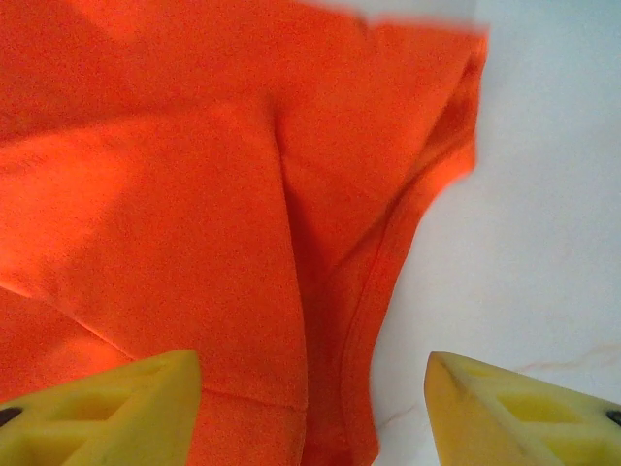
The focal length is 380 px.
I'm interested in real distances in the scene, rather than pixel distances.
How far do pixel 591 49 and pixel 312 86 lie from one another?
0.129 m

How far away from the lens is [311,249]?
0.174m

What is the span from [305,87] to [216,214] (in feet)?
0.235

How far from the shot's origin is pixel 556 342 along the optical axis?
17.5cm

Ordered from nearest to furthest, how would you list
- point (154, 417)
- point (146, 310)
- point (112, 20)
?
point (154, 417) < point (146, 310) < point (112, 20)

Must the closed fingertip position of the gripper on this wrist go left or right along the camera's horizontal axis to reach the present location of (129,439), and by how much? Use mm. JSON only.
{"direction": "left", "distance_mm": 30}

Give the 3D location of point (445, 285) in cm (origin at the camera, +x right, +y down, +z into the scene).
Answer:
(6.5, 2.5, 18.0)

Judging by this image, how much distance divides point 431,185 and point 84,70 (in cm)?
17.6

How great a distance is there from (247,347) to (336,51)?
0.450ft

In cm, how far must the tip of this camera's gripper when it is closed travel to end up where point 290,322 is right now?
6.4

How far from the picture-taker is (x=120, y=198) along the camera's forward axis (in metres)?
0.172

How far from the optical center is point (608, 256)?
17.3 cm

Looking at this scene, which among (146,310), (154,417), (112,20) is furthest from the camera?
(112,20)

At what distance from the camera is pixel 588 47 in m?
0.174

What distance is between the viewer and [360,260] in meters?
0.176

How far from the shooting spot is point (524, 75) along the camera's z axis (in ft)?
0.580

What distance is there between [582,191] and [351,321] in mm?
122

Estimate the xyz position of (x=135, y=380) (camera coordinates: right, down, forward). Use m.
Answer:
(-0.034, 0.029, 0.075)

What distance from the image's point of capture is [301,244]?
6.85 inches

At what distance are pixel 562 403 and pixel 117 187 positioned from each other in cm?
17.7

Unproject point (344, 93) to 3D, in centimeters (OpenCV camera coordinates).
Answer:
(1.7, -6.4, 17.3)

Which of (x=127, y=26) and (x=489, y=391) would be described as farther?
(x=127, y=26)

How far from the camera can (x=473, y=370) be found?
3.19 inches

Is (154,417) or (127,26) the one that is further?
(127,26)

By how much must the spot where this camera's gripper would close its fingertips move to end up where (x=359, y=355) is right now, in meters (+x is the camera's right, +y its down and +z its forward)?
(0.022, 0.023, 0.082)

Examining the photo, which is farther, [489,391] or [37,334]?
[37,334]

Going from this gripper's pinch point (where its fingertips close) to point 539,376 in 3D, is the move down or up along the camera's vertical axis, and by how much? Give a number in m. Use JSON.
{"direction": "down", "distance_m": 0.033}
